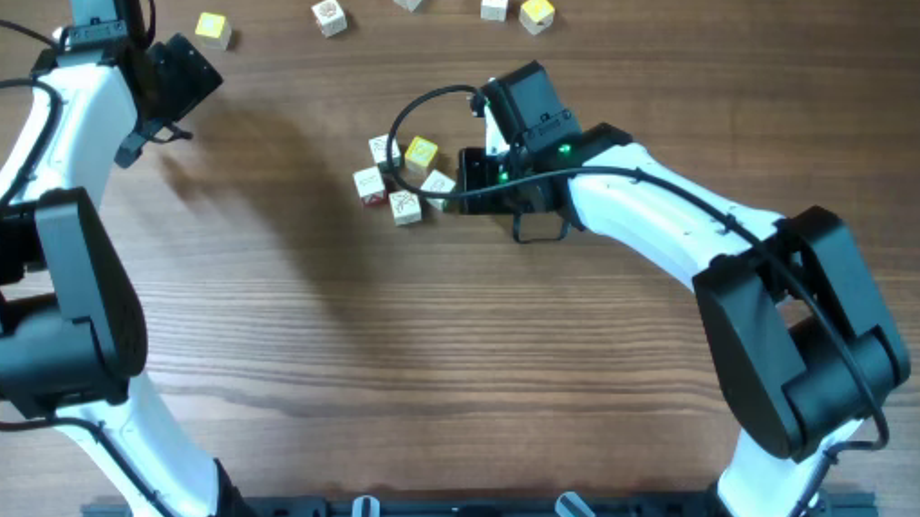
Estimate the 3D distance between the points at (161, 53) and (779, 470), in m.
0.674
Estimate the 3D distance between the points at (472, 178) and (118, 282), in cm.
38.5
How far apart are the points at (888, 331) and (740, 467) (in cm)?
19.4
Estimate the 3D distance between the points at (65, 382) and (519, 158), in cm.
43.0
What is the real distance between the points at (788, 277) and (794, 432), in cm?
9.6
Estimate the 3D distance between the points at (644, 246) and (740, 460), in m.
0.181
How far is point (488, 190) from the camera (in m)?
0.817
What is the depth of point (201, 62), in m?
0.860
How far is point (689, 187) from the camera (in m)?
0.563
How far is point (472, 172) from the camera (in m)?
0.814
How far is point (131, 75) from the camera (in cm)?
66.9
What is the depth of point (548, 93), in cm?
70.7
